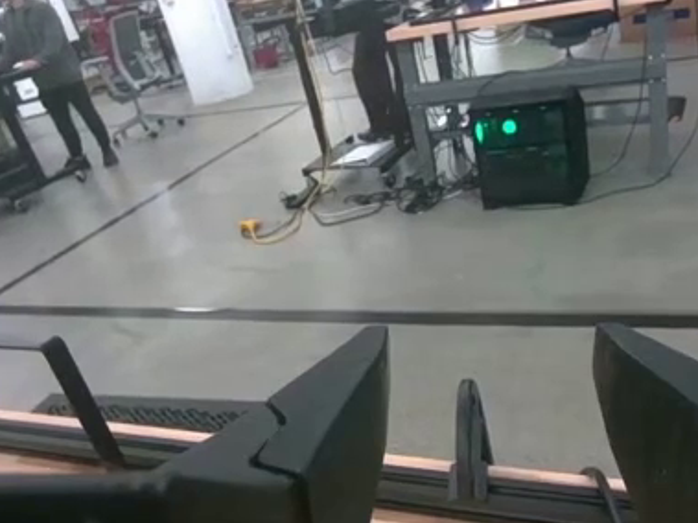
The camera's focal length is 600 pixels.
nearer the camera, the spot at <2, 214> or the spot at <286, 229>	The spot at <286, 229>
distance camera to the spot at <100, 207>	3.82 meters
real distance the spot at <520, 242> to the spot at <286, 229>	1.14 meters
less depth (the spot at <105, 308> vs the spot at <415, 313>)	The spot at <415, 313>
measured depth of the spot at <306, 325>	2.15 meters
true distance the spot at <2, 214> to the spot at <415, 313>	3.24 meters
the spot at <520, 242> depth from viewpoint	2.34 meters
